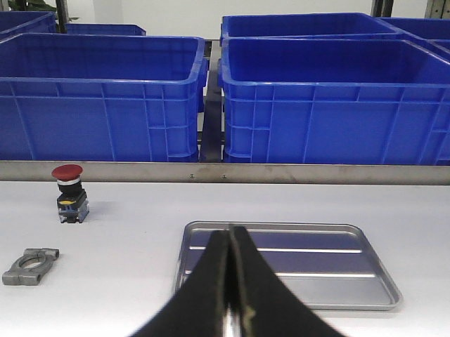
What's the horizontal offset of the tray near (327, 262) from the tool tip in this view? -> Right by 11.9 centimeters
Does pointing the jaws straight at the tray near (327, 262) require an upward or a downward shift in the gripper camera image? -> Down
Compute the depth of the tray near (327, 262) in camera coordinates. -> 41.4 centimeters
